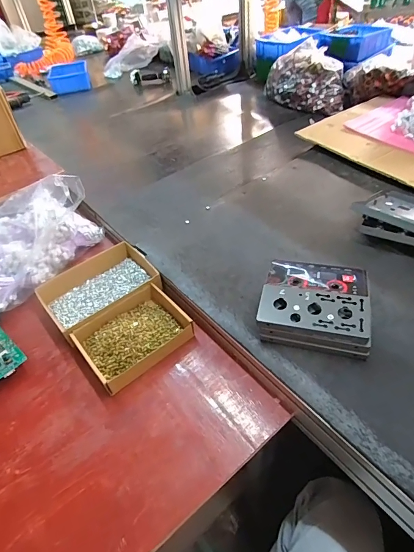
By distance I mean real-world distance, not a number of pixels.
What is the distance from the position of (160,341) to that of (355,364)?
30.8cm

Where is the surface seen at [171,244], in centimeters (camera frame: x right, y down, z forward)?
(-7.4, -6.6, 73.3)

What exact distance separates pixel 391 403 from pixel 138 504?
1.164ft

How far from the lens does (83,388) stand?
57.6cm

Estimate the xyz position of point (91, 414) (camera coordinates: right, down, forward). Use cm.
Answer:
(-17.8, 21.4, 53.9)

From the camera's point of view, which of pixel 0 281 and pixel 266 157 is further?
pixel 266 157

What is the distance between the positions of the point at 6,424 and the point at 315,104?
3.921ft

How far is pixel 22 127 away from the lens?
137.4 cm

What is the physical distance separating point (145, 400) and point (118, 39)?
6.859ft

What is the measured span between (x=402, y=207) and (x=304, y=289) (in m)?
0.350

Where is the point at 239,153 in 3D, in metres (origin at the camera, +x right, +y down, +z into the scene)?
(0.094, -0.352, 1.000)

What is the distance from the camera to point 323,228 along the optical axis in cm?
71.5

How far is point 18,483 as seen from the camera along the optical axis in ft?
1.580

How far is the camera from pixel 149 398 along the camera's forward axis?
54.9cm

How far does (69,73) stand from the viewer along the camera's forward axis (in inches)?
64.48

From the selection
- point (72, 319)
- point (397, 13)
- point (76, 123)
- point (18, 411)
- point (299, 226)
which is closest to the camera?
point (18, 411)

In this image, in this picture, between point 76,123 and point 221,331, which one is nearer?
point 221,331

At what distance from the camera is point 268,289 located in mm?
546

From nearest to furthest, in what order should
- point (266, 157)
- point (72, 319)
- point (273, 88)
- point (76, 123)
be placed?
point (72, 319)
point (266, 157)
point (273, 88)
point (76, 123)

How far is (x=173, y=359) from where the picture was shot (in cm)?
58.9

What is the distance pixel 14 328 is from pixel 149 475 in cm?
39.2

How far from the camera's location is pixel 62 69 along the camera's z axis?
167.9cm

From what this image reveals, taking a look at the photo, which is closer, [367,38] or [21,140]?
[21,140]
